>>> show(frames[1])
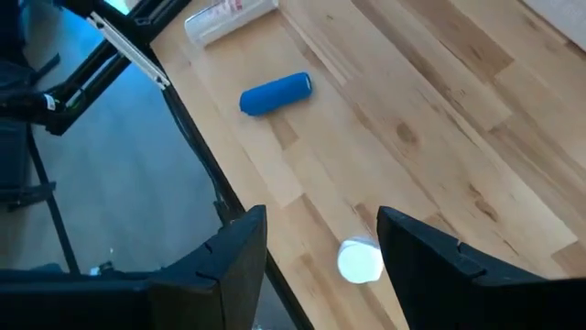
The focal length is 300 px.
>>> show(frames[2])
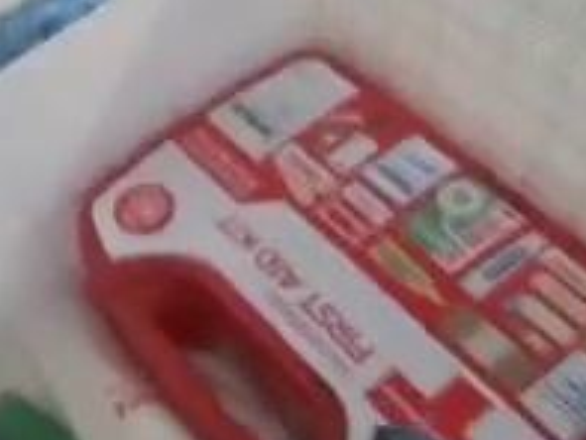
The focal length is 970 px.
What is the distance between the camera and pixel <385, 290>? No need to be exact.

41 cm

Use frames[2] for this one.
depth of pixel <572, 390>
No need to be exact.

38 cm

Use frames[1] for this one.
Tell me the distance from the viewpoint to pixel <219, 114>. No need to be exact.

50 cm

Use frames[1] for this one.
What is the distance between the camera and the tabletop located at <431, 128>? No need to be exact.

38 cm

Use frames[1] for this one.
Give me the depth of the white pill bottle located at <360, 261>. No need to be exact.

31 cm

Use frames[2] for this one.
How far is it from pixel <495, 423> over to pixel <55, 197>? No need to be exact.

22 cm

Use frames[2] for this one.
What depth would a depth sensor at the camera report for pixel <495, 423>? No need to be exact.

37 cm

